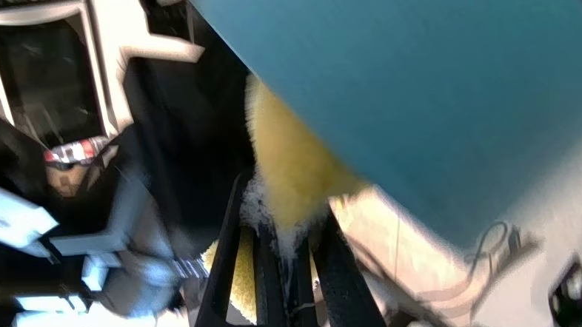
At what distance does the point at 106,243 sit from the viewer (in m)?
0.23

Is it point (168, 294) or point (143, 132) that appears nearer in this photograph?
point (143, 132)

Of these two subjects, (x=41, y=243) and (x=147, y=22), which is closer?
(x=41, y=243)

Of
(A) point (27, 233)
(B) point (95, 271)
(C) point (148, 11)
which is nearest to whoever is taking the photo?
(A) point (27, 233)

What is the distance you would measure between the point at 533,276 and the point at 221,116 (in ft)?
3.59

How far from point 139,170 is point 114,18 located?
1.03 metres

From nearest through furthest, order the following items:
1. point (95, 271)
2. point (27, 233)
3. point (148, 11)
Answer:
1. point (27, 233)
2. point (95, 271)
3. point (148, 11)

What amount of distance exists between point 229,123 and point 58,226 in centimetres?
9.9

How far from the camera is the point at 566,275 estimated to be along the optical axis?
105.4cm

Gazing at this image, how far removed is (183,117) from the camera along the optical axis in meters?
0.21

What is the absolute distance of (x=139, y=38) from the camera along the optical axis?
100.3 centimetres

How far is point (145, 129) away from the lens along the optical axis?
206mm

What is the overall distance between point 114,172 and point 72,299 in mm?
93

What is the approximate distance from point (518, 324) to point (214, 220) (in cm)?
116.2

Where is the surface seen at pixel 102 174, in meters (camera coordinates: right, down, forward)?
(-0.093, 0.005, 0.225)

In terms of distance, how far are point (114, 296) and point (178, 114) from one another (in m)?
0.13

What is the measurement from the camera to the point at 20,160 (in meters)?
0.20

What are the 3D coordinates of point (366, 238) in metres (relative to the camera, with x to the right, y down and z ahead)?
(0.298, 0.303, 1.944)

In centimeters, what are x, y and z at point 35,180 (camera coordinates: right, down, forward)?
(-11.7, 0.8, 20.7)

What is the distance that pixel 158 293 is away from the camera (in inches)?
10.58

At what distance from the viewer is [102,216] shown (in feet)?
0.74

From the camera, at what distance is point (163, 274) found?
25.3cm

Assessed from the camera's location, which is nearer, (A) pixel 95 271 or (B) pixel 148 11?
(A) pixel 95 271
